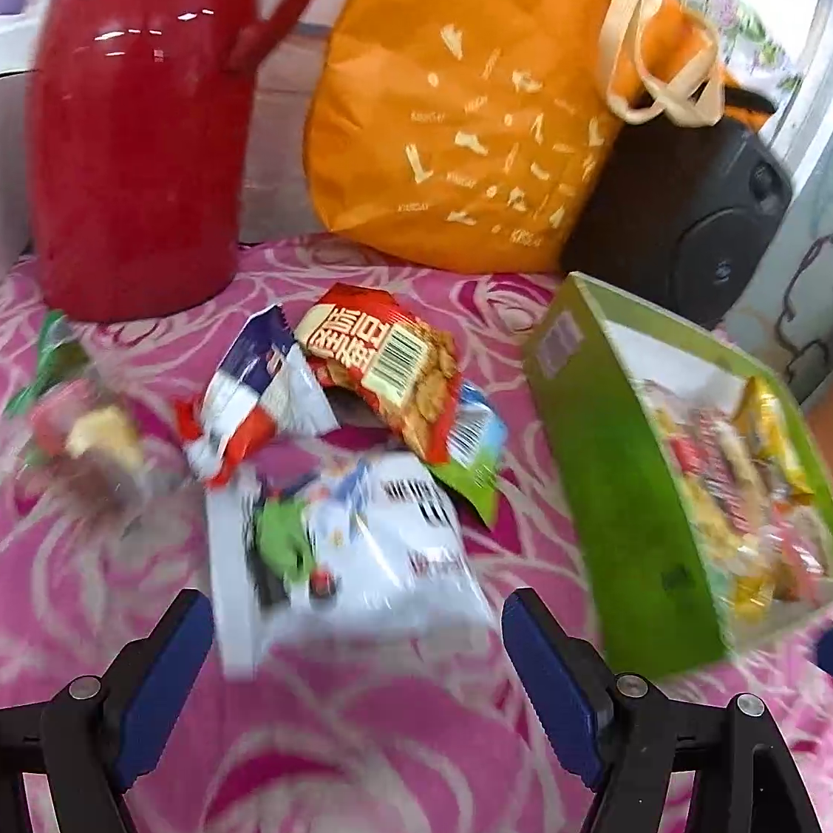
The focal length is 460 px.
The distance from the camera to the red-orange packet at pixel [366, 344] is 18 centimeters.
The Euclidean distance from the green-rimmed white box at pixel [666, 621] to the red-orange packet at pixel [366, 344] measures 17 centimeters.
